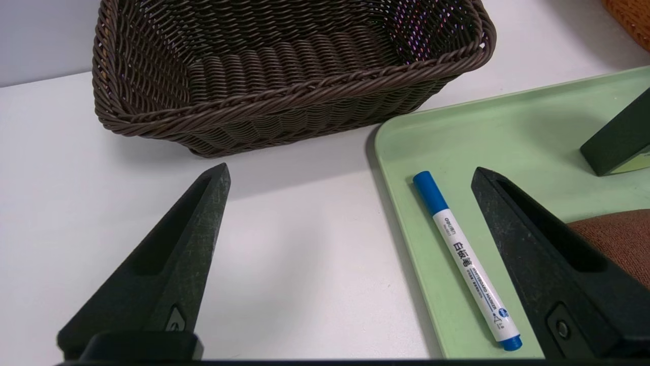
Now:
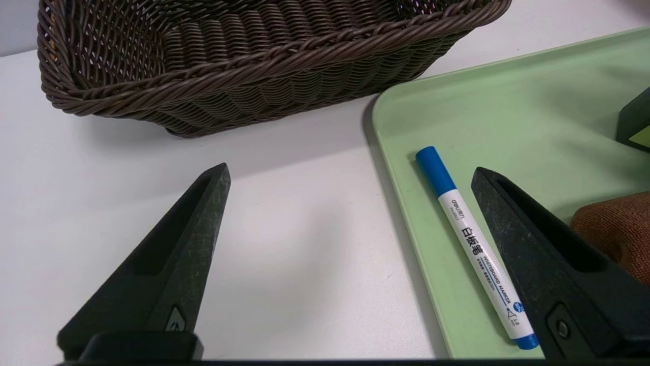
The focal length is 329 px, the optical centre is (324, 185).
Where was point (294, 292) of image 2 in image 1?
[303, 298]
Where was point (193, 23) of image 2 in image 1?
[215, 57]
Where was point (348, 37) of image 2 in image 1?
[358, 77]
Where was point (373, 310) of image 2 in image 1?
[375, 316]
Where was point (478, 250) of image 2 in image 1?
[468, 262]
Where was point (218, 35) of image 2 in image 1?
[238, 68]
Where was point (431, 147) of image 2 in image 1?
[427, 172]
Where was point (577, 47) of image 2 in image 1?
[551, 88]
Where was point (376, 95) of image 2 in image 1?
[377, 125]
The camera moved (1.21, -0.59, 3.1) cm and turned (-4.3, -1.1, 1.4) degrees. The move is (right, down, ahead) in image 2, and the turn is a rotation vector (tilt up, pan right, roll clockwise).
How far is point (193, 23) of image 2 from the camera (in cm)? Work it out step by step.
In image 1: (215, 57)
Lens distortion: small
Corrected for the turn = (215, 57) rotated by (4.3, 1.1, -1.4) degrees = (215, 31)
Parallax in x = 215 - 193 = 22 px
Pixels from centre = 215 - 324 = -109 px
Depth = (focal length · move right - pixels from centre · move ahead) / parallax = (329 · 1.21 - (-109) · 3.1) / 22 = (398.09 - (-337.9)) / 22 = 735.99 / 22 = 33.5 cm
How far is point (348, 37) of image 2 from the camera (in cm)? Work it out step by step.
In image 1: (358, 77)
Lens distortion: small
Corrected for the turn = (358, 77) rotated by (4.3, 1.1, -1.4) degrees = (362, 48)
Parallax in x = 362 - 348 = 14 px
Pixels from centre = 362 - 324 = 38 px
Depth = (focal length · move right - pixels from centre · move ahead) / parallax = (329 · 1.21 - 38 · 3.1) / 14 = (398.09 - 117.8) / 14 = 280.29 / 14 = 20.0 cm
